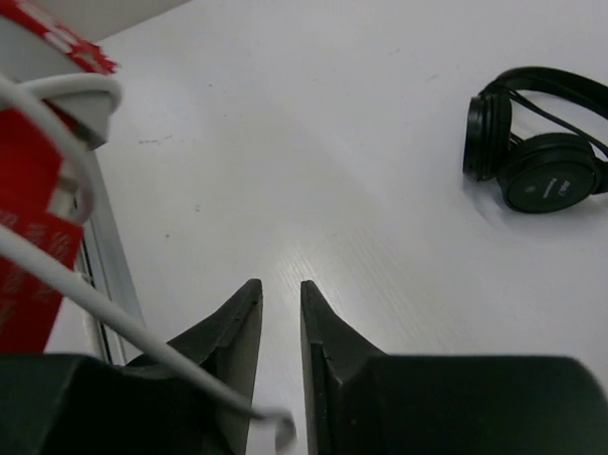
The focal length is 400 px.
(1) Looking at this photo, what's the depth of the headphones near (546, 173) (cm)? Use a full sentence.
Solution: From where the picture was taken, the headphones are about 29.3 centimeters away.
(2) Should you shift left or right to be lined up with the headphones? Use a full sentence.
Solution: The headphones are positioned to the gripper's right.
